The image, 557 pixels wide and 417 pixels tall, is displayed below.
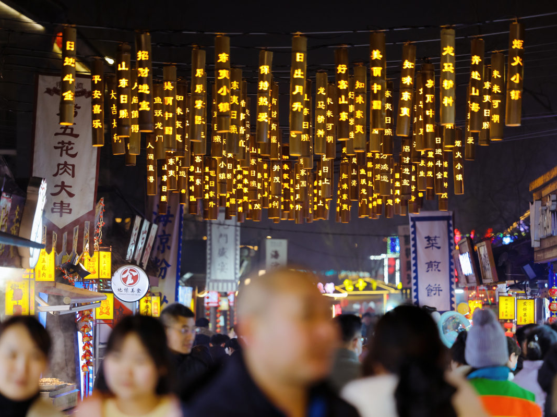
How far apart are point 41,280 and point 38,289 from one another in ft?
1.31

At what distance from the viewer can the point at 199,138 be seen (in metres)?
20.8

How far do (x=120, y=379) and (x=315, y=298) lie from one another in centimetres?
261

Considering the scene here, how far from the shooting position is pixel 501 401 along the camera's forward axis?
7556 mm

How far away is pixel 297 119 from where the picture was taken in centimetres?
1986

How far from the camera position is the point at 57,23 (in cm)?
1903

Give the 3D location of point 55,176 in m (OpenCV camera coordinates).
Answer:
(-3.83, -0.54, 21.48)

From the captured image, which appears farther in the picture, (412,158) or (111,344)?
(412,158)

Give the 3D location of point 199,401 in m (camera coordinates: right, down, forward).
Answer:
(-0.22, 0.55, 3.58)

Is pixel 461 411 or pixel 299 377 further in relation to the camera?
pixel 461 411

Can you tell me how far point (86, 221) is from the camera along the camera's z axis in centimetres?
2168

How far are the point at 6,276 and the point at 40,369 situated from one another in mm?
16171

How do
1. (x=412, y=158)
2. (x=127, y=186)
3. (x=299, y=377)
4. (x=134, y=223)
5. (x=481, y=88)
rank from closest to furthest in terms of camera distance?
(x=299, y=377), (x=481, y=88), (x=412, y=158), (x=134, y=223), (x=127, y=186)

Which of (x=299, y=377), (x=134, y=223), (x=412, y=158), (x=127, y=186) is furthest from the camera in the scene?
(x=127, y=186)

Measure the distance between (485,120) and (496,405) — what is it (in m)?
12.4

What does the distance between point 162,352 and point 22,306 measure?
16.0 m

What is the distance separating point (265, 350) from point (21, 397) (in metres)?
2.75

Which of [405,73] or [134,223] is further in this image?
[134,223]

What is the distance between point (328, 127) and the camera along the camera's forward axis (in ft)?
73.8

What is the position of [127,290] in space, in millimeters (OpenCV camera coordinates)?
(-3286, 1779, 27325)

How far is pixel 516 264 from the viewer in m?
46.4

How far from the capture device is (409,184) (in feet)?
93.2

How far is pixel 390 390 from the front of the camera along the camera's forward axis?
601 cm
